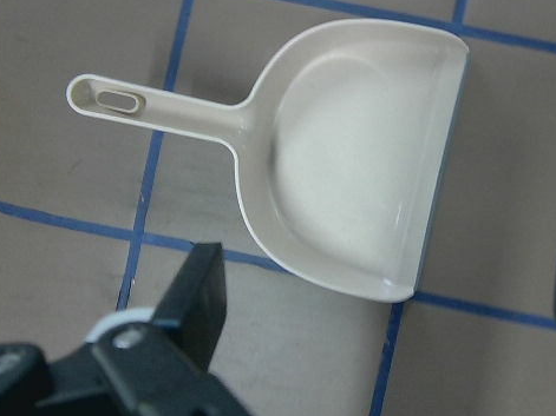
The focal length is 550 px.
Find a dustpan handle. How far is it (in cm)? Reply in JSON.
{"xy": [98, 97], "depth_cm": 45.4}
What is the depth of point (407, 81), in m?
0.48
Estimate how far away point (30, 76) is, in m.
0.50
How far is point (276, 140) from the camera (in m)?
0.49
